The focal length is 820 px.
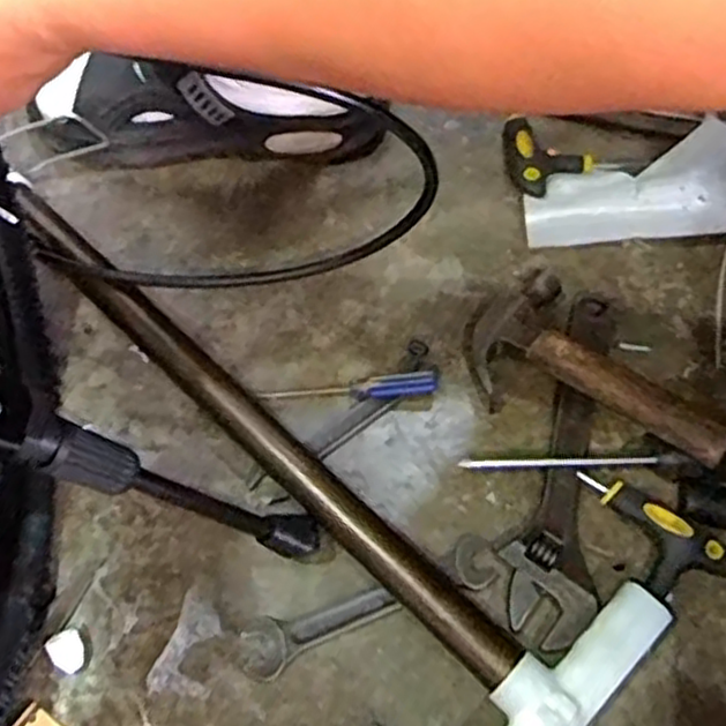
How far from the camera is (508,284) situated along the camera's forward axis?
592 millimetres

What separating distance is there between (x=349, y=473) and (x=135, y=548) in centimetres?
14.2

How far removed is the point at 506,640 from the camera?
449 mm

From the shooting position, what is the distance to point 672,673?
0.476 meters

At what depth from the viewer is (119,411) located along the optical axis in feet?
1.805

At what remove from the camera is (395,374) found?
549 mm

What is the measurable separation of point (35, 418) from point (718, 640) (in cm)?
40.0

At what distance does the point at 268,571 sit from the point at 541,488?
0.588ft

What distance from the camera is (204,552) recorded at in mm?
509

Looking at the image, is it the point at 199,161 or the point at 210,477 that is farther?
the point at 199,161

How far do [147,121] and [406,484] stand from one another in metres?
0.325

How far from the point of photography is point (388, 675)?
477mm

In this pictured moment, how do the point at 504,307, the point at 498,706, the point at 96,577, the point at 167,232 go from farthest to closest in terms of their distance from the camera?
the point at 167,232 → the point at 504,307 → the point at 96,577 → the point at 498,706

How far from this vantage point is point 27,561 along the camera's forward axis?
1.601ft

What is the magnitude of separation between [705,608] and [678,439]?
102 mm

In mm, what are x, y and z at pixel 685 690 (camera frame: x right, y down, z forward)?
(184, 187, 473)

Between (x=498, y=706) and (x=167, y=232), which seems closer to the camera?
(x=498, y=706)

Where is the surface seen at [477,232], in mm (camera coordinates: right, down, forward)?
(86, -98, 617)

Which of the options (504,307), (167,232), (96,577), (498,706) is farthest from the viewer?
(167,232)

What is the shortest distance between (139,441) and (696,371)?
378 millimetres

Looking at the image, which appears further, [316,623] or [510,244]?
[510,244]

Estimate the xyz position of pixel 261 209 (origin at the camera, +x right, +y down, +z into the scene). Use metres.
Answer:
(-0.078, -0.118, 0.625)

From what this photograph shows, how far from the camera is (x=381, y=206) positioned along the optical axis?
0.625 metres
